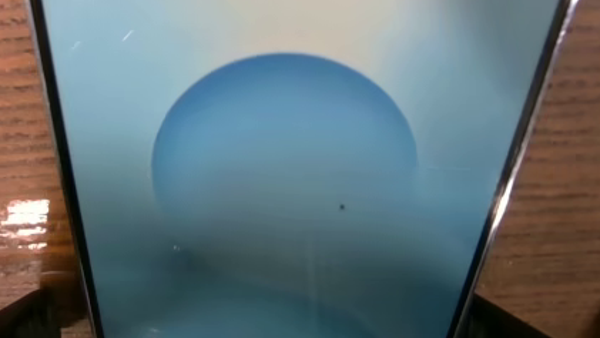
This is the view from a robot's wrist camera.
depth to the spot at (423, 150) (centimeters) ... 7.2
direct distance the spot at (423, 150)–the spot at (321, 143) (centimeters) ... 1.6
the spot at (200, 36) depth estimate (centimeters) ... 6.0
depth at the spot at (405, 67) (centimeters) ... 6.5
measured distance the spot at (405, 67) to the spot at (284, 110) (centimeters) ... 1.8
